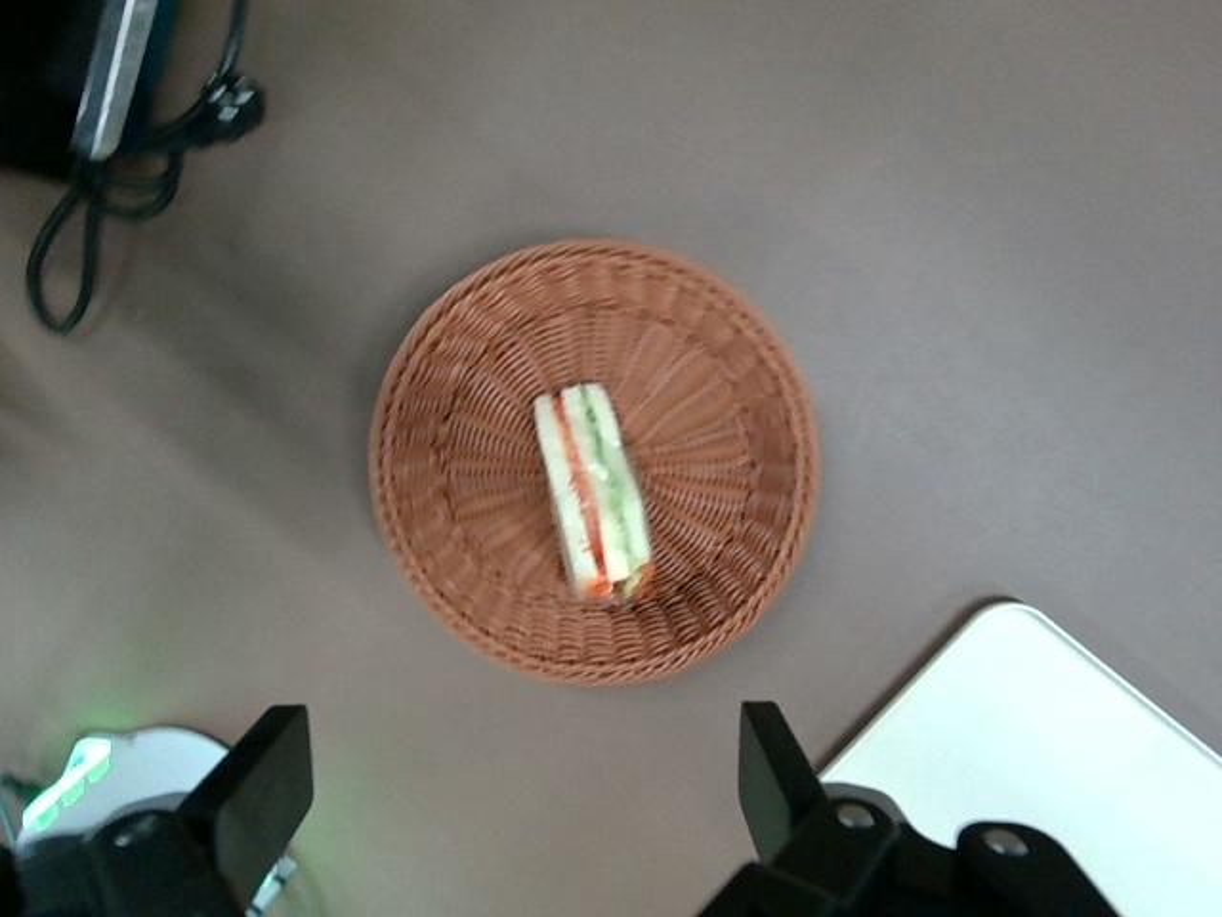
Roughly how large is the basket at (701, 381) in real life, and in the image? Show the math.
Physical span ~ 28.8 cm
Opposite edges: (371, 462), (816, 462)
Span in the image = 816 - 371 = 445 px
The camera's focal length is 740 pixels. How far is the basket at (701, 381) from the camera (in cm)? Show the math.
Depth = focal length * physical span / span in the image = 740 * 28.8 / 445 = 47.9 cm
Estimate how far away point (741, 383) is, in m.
0.498
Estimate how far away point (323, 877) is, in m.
0.617
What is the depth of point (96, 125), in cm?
41.0
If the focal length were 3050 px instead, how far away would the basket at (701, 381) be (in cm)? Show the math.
Depth = focal length * physical span / span in the image = 3050 * 28.8 / 445 = 197.4 cm
